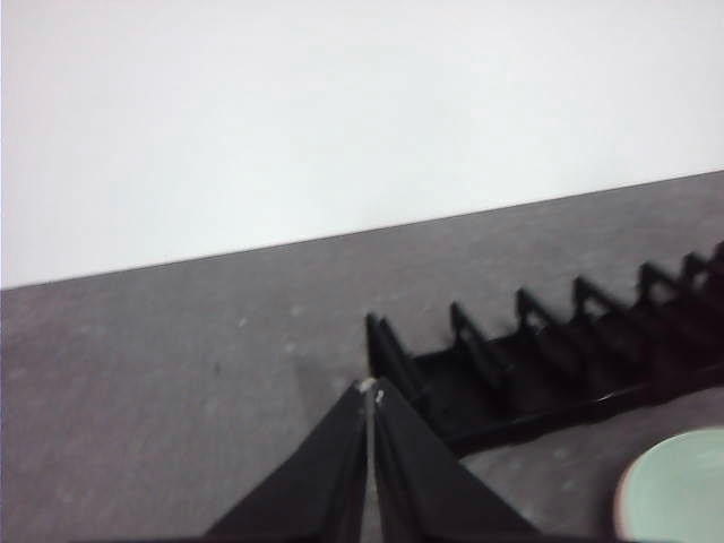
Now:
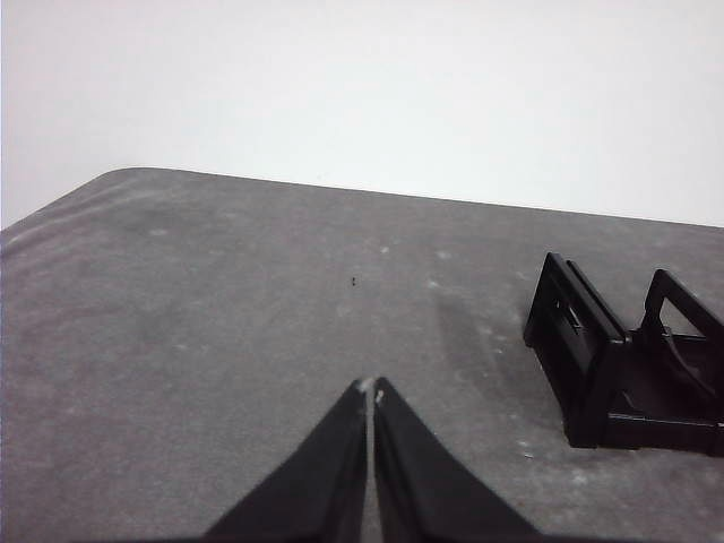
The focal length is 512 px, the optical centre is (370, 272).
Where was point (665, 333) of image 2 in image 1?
[469, 350]
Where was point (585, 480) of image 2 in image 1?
hidden
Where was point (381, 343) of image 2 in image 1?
[251, 429]
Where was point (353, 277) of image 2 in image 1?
[216, 364]
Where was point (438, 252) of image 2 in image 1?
[291, 309]
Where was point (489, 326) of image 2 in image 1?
[341, 377]
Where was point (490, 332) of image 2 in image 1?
[343, 382]
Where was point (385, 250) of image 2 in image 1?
[242, 322]
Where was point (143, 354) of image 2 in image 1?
[33, 520]
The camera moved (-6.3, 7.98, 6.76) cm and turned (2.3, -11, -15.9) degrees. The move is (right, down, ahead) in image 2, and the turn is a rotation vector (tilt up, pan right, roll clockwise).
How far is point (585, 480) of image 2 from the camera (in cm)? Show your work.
Match in image 1: hidden, so can't triangulate
Depth by eye ≈ 29.4 cm
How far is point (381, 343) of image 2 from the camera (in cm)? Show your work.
Match in image 1: (251, 429)
Lens distortion: small
With the camera's turn undone = (251, 429) rotated by (-2.3, 11, 15.9) degrees = (309, 421)
Disparity in y = 421 − 343 = 78 px
Pixels from centre = 421 − 272 = 149 px
Depth = (focal length × move down − pixels from centre × move ahead) / disparity = (512 × 7.98 − 149 × 6.76) / 78 = (4085.76 − 1007.24) / 78 = 3078.52 / 78 = 39.5 cm
